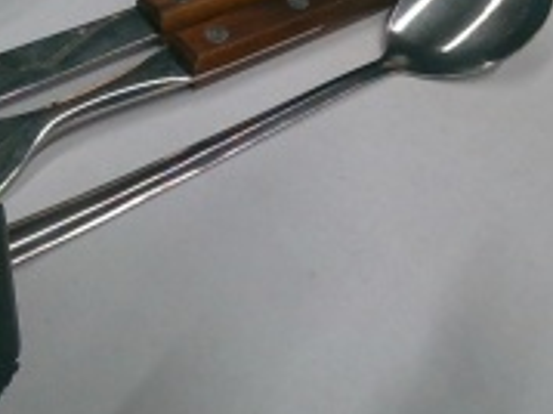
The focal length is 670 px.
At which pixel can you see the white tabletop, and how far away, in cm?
(424, 322), 14.1 cm

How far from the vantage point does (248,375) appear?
0.13 m

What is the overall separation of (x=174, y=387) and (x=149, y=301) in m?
0.02

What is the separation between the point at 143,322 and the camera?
0.13 meters

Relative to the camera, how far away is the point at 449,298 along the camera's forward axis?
14.5 centimetres

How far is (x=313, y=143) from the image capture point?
16.5 cm

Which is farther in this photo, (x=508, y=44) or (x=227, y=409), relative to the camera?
(x=508, y=44)

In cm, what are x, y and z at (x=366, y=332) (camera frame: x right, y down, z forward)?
(1.8, 2.5, 13.8)

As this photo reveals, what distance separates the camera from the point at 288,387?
12.9cm

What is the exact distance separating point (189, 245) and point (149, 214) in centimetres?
1.2

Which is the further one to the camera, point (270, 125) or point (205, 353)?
point (270, 125)

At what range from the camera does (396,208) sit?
0.16 meters

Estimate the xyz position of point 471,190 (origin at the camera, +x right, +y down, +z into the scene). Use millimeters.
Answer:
(47, -4, 163)

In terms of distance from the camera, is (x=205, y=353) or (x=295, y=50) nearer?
(x=205, y=353)

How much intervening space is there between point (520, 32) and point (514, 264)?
7.0 centimetres

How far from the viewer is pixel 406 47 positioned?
184 millimetres

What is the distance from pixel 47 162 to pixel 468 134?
0.10 meters

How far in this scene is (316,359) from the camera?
133mm
